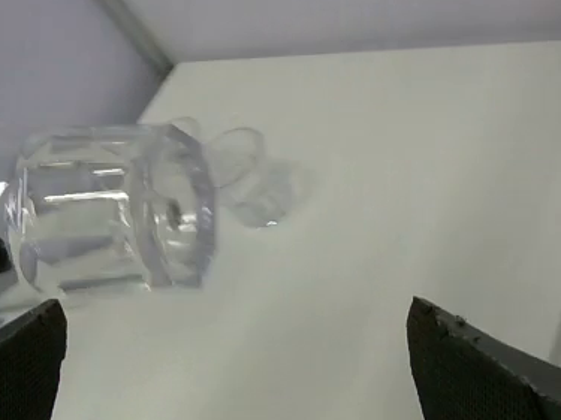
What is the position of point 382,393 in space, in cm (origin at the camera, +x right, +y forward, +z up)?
(8.4, 48.3, -15.2)

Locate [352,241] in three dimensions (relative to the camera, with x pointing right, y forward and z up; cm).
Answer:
(7.1, 59.2, -3.2)

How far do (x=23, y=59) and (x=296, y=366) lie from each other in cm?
60.7

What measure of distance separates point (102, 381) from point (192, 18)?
0.550 meters

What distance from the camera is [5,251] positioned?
212 mm

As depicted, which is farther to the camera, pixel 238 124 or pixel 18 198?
pixel 238 124

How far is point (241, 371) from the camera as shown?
0.559 meters

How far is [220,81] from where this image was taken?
0.883 m

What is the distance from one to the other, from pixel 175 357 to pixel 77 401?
134 mm

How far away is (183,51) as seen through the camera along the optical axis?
0.972 meters

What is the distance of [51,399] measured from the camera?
0.437ft

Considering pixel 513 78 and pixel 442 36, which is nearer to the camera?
pixel 513 78

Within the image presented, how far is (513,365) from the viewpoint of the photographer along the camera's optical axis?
0.101 metres

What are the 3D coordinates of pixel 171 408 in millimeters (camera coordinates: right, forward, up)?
(-109, 570, -199)

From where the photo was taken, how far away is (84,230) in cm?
20.9

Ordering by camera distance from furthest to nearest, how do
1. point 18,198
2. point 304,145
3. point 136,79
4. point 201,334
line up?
point 136,79, point 304,145, point 201,334, point 18,198

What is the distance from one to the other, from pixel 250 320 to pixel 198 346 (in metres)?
0.064

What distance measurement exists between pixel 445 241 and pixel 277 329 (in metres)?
0.178

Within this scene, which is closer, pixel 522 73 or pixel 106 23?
pixel 522 73

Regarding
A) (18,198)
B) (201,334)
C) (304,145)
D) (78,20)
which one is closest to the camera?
(18,198)

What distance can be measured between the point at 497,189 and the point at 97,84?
652 mm

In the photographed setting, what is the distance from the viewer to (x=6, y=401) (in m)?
0.108

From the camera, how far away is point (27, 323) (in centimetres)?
12.3
